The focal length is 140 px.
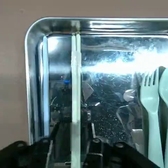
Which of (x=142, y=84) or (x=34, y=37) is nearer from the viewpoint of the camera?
(x=34, y=37)

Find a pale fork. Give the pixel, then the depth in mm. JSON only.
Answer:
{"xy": [149, 105], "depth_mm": 178}

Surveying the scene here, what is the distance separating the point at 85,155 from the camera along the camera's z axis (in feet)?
0.571

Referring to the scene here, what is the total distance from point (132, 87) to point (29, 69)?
13.1 centimetres

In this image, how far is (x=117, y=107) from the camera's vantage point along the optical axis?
0.180 m

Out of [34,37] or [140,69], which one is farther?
[140,69]

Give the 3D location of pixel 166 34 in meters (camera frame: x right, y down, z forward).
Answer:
(0.110, -0.067, 0.184)

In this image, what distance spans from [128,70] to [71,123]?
101 mm

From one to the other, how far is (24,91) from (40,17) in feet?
0.317

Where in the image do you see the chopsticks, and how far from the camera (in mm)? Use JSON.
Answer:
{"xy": [75, 87], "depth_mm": 167}

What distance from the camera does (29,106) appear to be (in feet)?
0.509

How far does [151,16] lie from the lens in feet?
0.614

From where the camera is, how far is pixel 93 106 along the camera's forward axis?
18.1 cm

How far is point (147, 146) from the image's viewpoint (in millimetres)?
184

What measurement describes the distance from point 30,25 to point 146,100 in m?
0.178

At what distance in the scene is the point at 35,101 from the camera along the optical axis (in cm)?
16.6

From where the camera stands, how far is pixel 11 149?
9.6 cm

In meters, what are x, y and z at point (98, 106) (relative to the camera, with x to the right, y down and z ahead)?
(0.019, 0.030, 0.182)
